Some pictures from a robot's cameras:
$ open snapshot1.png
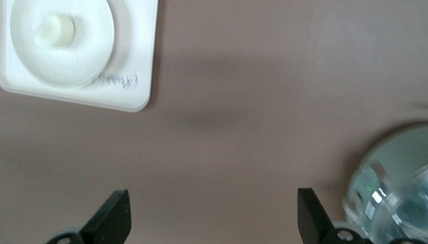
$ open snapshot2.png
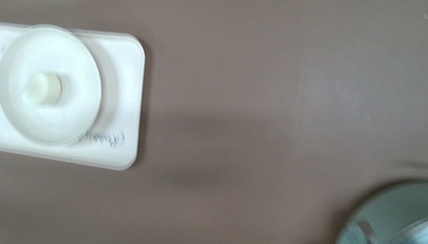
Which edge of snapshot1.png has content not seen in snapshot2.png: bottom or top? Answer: Bottom
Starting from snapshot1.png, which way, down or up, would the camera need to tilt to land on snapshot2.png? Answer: Up
